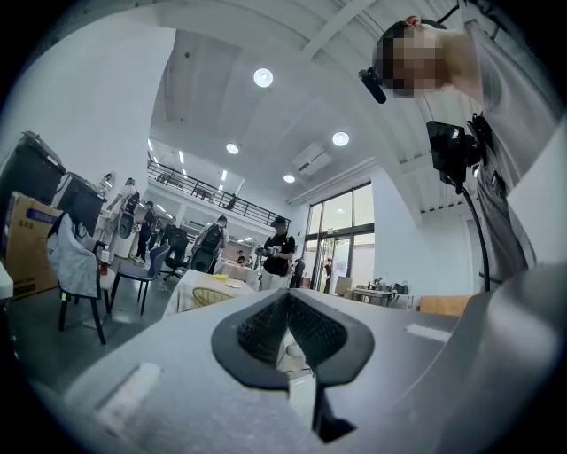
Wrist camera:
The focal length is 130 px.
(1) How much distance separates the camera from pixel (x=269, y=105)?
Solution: Close to 365.4cm.
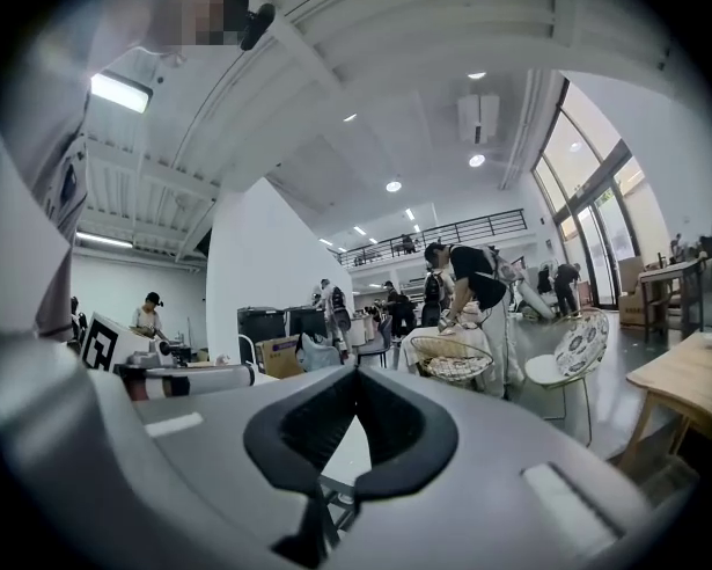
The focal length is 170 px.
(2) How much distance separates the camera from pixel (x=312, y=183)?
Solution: Close to 589.1cm.
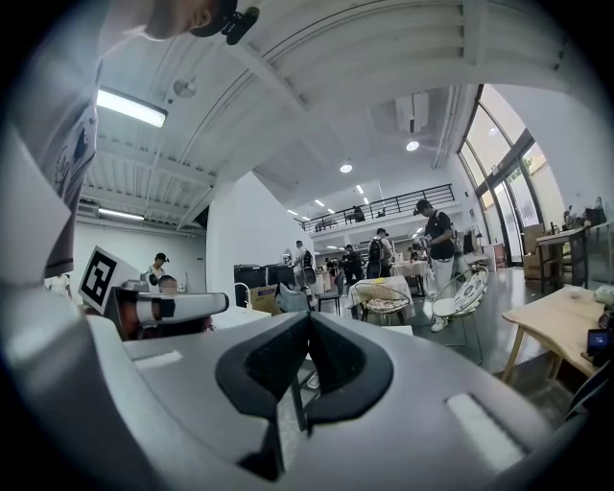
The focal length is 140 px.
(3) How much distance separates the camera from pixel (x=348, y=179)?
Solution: Close to 728.5cm.
